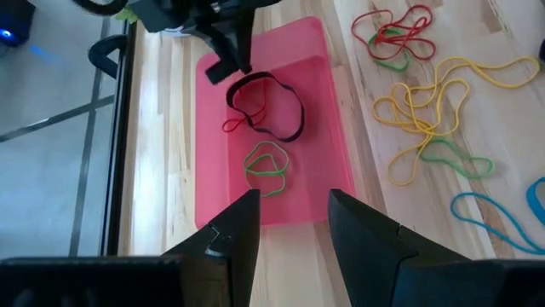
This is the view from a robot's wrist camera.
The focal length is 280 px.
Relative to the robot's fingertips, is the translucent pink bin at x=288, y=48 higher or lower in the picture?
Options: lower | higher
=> higher
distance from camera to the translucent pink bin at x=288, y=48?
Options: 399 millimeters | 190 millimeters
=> 399 millimeters
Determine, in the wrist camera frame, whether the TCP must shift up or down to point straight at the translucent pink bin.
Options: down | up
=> up
